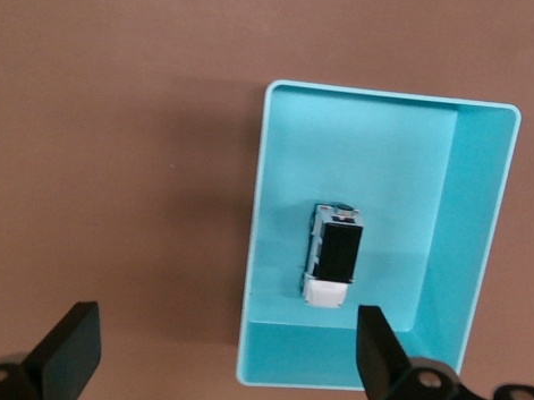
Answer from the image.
Operator: Quick one: depth of the turquoise bin at (418, 161) in cm?
Robot: Maybe 52.2 centimeters.
Operator: Please state the horizontal and vertical adjustment that aligns the gripper's axis with the turquoise bin at (418, 161). Answer in cm.
Robot: Approximately 20.2 centimeters to the right and 1.3 centimeters up.
